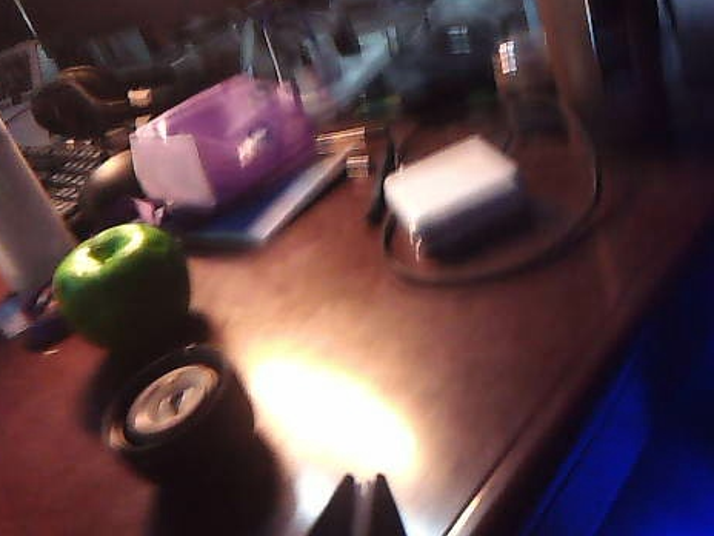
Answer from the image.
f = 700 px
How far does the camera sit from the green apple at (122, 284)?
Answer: 16.7 inches
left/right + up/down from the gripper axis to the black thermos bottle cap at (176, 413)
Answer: left: 4.3 inches and down: 6.3 inches
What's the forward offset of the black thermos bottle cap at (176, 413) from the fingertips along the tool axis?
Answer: 6.3 inches
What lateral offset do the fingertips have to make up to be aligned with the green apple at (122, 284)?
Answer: left: 7.2 inches
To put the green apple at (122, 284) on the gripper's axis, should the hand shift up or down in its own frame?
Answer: down
